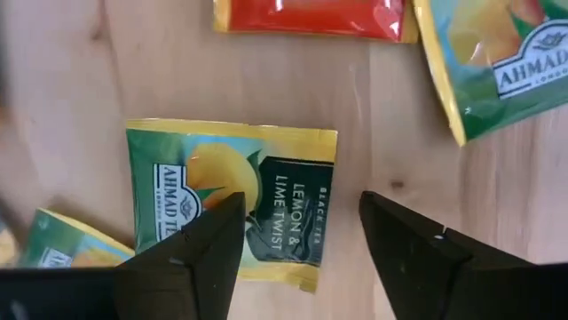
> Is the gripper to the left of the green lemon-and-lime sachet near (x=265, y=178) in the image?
no
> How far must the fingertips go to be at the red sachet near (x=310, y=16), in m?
approx. 0.066 m
